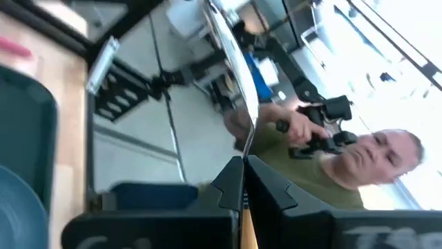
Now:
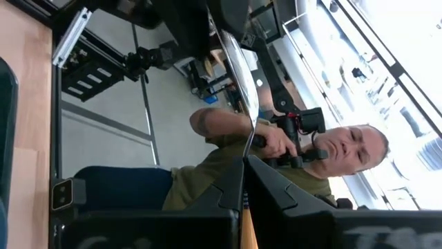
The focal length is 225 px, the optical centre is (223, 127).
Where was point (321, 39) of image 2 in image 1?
[342, 46]
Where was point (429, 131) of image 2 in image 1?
out of view
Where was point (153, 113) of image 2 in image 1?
[178, 132]
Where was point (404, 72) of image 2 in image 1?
[437, 71]
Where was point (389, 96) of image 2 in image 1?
[424, 97]
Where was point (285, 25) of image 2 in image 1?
[304, 37]
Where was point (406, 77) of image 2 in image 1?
[440, 75]
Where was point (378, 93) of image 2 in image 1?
[411, 95]
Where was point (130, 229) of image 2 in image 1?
on the gripper
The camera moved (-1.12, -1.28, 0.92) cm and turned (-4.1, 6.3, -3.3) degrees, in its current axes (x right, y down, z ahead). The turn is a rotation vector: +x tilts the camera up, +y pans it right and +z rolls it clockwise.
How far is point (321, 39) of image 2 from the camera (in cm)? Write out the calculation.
Same point in image 1: (342, 46)
Lens distortion: small
Corrected for the turn = (342, 46) rotated by (4.1, -6.3, 3.3) degrees = (319, 38)
Disparity in x = 319 - 321 = -2 px, too small to triangulate
Depth ≈ 397.2 cm
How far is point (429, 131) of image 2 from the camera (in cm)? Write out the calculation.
Same point in image 1: out of view, so can't triangulate
Depth ≈ 288.7 cm
